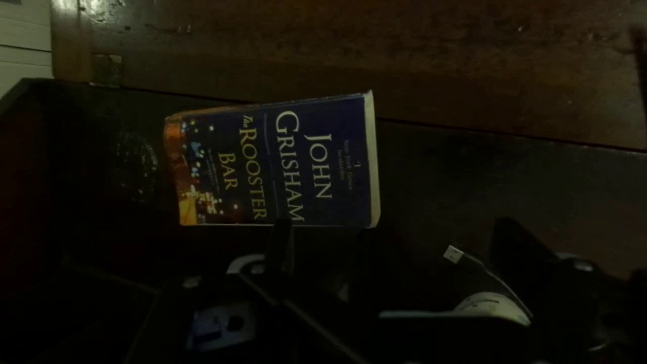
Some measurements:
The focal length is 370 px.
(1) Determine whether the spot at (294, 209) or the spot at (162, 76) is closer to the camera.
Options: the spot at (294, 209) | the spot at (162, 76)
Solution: the spot at (294, 209)
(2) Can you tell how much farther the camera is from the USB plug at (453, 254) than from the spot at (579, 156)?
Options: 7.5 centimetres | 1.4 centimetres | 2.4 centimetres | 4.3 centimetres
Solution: 4.3 centimetres
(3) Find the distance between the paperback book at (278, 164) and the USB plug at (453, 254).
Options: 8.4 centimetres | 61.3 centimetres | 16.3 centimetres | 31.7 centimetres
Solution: 16.3 centimetres
